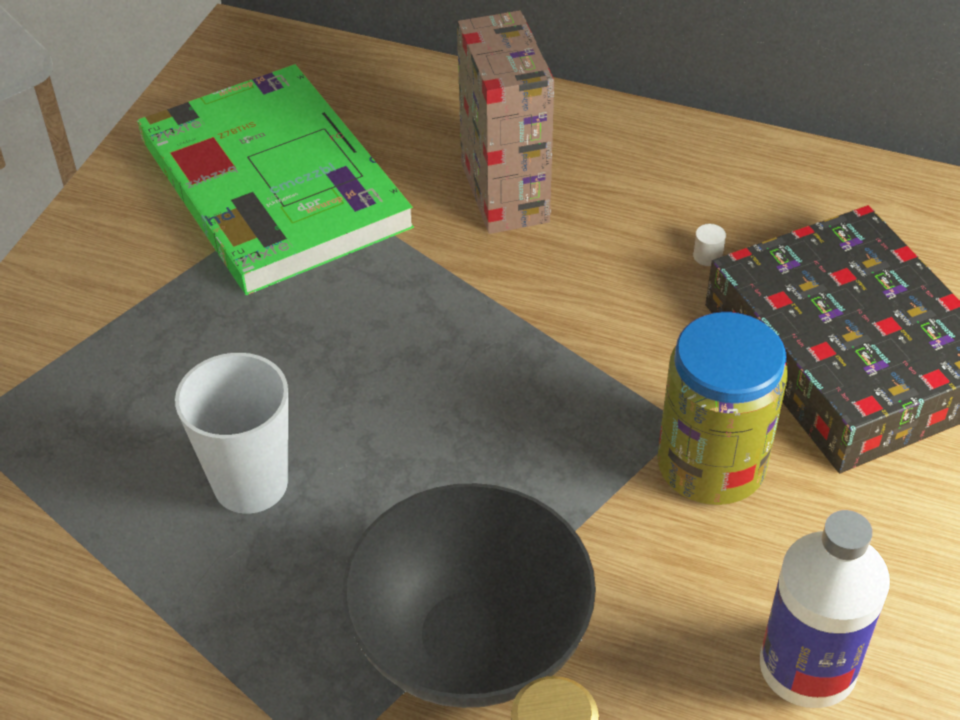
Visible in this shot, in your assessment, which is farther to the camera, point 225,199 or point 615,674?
point 225,199

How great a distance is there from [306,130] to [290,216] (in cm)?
12.2

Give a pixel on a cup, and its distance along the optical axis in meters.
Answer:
(232,409), 1.158 meters

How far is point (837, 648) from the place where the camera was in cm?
98.1

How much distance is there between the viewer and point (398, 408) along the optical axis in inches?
48.40

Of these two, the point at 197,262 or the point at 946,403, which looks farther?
the point at 197,262

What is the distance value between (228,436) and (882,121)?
74.6 centimetres

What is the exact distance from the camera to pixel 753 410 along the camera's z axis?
1070 millimetres

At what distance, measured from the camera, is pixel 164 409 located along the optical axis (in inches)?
48.51

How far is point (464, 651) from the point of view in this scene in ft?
3.513

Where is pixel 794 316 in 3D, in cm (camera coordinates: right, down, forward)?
(25.8, -3.6, 121.5)

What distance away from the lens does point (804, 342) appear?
1.196m

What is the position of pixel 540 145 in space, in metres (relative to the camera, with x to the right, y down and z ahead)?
(0.053, -0.189, 1.304)

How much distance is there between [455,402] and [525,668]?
262mm

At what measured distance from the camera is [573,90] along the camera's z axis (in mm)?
1507

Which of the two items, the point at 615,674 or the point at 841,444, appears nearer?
the point at 615,674

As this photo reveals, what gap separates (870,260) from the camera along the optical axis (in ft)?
4.126

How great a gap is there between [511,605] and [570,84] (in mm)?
629

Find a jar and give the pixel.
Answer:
(721, 408)
